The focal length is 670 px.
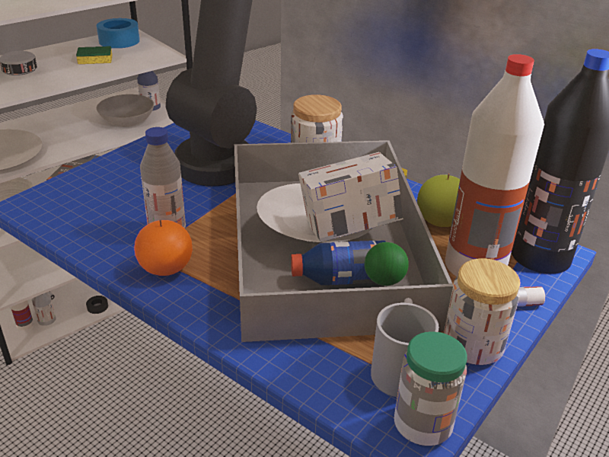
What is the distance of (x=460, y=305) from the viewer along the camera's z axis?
2.535ft

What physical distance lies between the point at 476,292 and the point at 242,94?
20.81 inches

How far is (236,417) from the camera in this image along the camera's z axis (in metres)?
1.74

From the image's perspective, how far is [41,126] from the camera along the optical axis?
1840 mm

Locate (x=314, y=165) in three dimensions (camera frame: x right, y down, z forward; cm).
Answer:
(1.6, -10.7, 112.9)

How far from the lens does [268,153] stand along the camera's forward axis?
1.11 metres

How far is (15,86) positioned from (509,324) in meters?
1.33

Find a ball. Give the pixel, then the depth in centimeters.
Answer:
(386, 263), 83.4 centimeters

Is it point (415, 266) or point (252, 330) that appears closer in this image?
point (252, 330)

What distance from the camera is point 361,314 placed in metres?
0.82

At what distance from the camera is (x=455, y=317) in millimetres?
787

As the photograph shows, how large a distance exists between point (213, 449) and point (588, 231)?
101.9 centimetres

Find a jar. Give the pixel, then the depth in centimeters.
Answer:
(483, 308), 75.3 centimeters

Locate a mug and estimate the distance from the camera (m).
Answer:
[393,350], 0.728 m

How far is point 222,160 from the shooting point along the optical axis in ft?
3.73

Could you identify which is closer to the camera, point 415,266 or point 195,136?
point 415,266

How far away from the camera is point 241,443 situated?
167.2 cm

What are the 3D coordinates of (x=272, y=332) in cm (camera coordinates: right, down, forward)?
(-3.9, 12.9, 82.6)

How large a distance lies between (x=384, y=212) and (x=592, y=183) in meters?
0.28

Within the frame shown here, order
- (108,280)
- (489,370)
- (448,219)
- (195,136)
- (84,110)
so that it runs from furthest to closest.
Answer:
1. (84,110)
2. (195,136)
3. (448,219)
4. (108,280)
5. (489,370)
